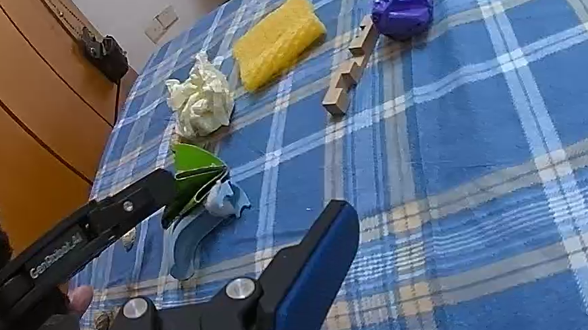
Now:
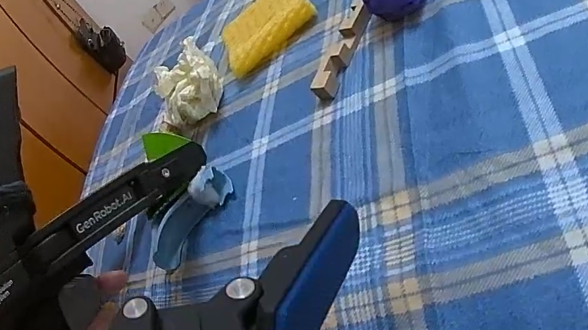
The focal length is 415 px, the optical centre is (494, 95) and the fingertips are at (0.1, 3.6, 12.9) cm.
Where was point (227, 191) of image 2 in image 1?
[242, 203]
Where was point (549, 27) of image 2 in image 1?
[549, 48]
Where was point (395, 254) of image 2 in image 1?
[406, 260]
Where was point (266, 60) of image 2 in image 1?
[277, 75]
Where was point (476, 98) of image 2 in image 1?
[481, 115]
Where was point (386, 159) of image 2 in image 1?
[396, 172]
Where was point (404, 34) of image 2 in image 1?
[412, 53]
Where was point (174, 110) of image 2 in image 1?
[186, 122]
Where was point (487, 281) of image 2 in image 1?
[493, 284]
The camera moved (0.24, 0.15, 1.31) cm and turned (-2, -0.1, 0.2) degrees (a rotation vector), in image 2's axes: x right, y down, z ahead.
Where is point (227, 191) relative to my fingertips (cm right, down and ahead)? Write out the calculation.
Match in image 1: (242, 203)
Lens distortion: too large to triangulate
Depth ≈ 19.2 cm
Right of the camera ≈ -14.9 cm
Down from the camera ≈ 5.4 cm
Offset = (right, down, depth) − fingertips = (-14.9, 5.4, 19.2) − (0.1, 3.6, 12.9) = (-15.0, 1.8, 6.3) cm
Between the fingers? no
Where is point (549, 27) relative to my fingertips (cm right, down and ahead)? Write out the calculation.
Match in image 1: (549, 48)
Lens distortion: small
Corrected for the turn = (549, 48) rotated by (2, 0.1, -0.2) degrees = (550, 33)
Disparity in y = 33 − 27 = 6 px, too small to triangulate
Depth ≈ 19.4 cm
Right of the camera = (x − centre x) × depth / focal length = (549 − 494) × 19.4 / 415 = 2.6 cm
Down from the camera = (y − centre y) × depth / focal length = (27 − 95) × 19.4 / 415 = -3.2 cm
Offset = (right, down, depth) − fingertips = (2.6, -3.2, 19.4) − (0.1, 3.6, 12.9) = (2.5, -6.8, 6.5) cm
Between the fingers? no
